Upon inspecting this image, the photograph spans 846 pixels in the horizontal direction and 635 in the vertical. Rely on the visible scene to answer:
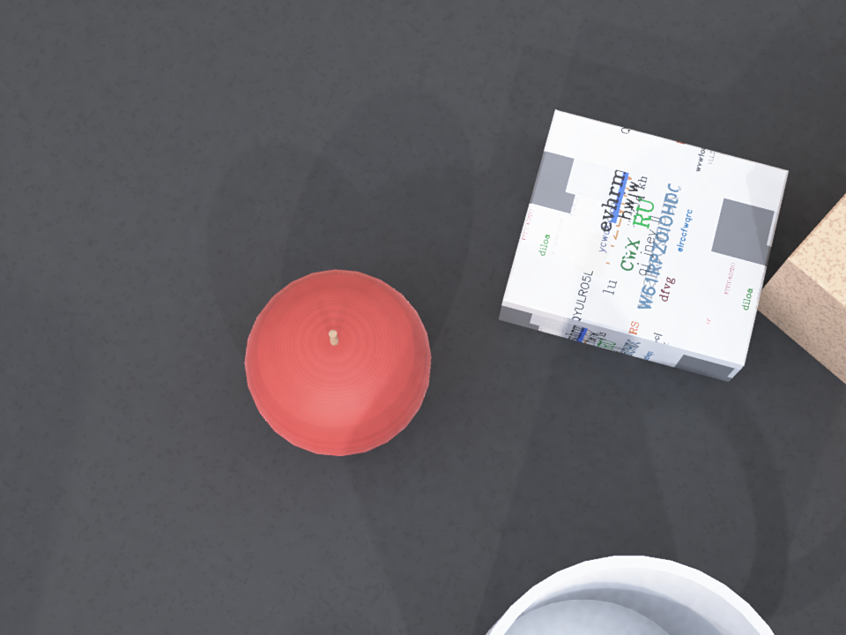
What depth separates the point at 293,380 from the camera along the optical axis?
46.7 cm

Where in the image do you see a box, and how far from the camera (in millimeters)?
[645,246], 506 millimeters

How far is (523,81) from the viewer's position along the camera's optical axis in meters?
0.550

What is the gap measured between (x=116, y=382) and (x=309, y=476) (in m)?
0.075

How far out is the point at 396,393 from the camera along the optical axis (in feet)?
1.547

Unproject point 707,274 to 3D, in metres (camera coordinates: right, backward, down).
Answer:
(0.096, -0.503, -0.014)

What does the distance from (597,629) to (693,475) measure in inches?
2.47

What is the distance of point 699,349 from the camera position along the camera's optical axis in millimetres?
497

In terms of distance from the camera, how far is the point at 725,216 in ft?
1.670

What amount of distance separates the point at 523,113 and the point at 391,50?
0.178 ft

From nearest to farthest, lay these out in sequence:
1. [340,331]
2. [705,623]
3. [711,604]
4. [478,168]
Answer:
[711,604] < [705,623] < [340,331] < [478,168]

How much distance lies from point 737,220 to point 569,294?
6.3 cm

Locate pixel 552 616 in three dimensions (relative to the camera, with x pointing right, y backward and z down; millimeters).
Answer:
(43, -496, 99)

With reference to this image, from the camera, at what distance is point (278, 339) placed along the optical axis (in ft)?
1.544

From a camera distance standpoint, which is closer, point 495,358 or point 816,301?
point 816,301

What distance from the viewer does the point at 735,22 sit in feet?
1.828

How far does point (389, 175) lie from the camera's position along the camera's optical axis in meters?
0.540

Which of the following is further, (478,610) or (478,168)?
(478,168)
